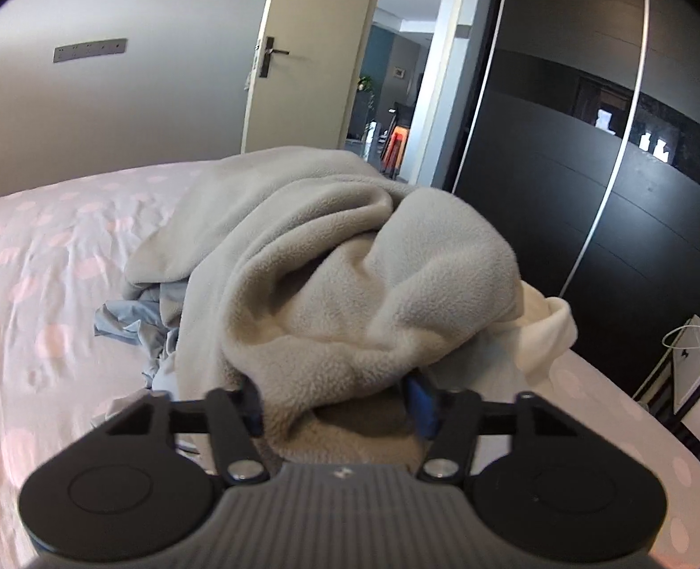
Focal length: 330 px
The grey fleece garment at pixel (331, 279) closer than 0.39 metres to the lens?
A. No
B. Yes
B
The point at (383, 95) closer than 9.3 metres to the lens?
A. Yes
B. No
A
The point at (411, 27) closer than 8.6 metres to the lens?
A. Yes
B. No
A
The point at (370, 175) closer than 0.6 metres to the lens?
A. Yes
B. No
A
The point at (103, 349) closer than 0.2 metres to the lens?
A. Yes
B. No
B
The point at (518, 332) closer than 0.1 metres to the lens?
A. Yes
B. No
B
